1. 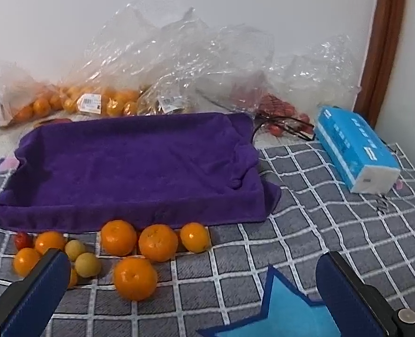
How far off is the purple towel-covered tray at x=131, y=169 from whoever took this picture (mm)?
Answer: 408 millimetres.
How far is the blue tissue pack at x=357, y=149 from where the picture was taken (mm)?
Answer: 379 millimetres.
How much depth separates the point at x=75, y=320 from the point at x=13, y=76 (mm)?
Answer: 203 millimetres.
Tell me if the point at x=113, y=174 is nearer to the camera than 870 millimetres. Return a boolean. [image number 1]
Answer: True
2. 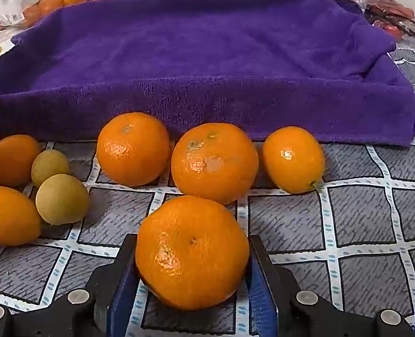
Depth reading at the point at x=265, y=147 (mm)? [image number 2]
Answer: 142 millimetres.
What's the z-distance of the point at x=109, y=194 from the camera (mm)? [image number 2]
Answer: 147 millimetres.
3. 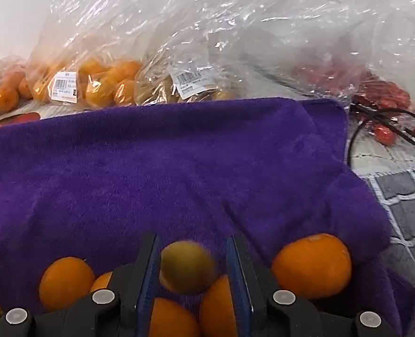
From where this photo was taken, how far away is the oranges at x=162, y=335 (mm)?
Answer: 103 millimetres.
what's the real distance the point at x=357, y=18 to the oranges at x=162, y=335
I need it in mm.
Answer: 251 millimetres.
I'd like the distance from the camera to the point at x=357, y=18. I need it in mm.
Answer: 188 millimetres.
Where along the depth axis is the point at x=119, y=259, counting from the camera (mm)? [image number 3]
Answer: 167 millimetres.
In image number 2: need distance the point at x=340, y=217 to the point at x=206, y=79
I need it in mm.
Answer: 98 millimetres.
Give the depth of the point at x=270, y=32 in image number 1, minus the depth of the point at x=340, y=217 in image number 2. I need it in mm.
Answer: 441 millimetres.
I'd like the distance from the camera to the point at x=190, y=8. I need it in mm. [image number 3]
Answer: 264 millimetres.
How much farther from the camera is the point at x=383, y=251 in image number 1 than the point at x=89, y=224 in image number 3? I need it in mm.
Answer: 117 millimetres.
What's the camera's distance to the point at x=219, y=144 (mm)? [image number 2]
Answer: 128 millimetres.
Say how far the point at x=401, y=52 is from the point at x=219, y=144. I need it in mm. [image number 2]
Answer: 261 millimetres.
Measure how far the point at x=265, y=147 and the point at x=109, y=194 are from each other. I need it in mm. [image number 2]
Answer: 85 millimetres.
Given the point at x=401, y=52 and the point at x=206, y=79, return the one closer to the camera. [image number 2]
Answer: The point at x=206, y=79.
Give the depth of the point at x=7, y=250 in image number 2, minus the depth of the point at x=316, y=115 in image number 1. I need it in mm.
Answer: -447 millimetres.
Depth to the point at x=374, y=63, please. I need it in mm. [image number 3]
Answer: 281 millimetres.
